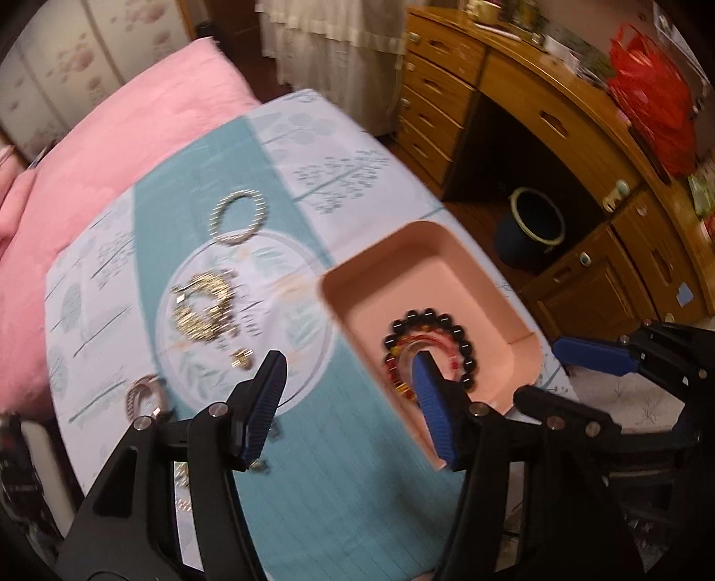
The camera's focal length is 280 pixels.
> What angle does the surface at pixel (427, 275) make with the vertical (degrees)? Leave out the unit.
88
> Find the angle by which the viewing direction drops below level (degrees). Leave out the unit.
70
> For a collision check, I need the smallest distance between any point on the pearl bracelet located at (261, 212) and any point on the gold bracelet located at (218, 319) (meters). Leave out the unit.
0.04
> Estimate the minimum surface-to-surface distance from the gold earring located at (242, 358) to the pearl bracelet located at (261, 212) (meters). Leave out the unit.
0.12
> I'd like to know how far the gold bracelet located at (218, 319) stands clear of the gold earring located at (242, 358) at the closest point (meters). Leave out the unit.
0.02
